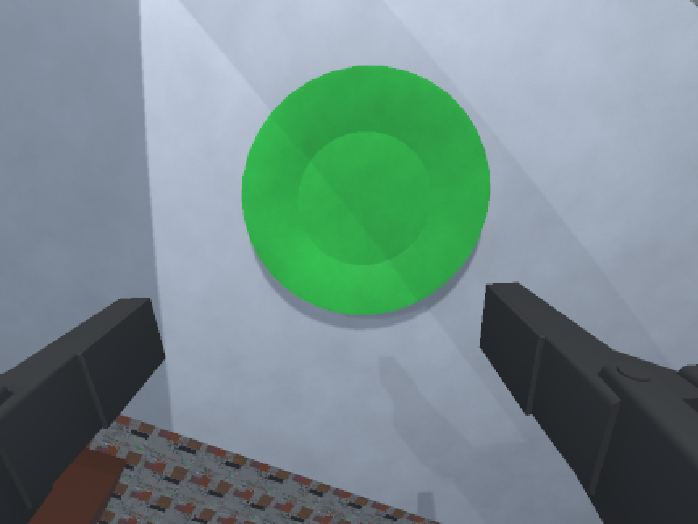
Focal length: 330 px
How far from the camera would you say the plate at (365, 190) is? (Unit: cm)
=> Roughly 26 centimetres
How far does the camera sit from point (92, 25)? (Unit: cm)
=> Roughly 22 centimetres
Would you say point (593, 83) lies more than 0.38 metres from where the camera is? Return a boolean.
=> False
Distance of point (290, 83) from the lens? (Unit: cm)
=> Roughly 24 centimetres
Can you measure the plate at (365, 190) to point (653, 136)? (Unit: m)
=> Roughly 0.23 metres
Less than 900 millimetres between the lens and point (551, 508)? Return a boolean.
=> True
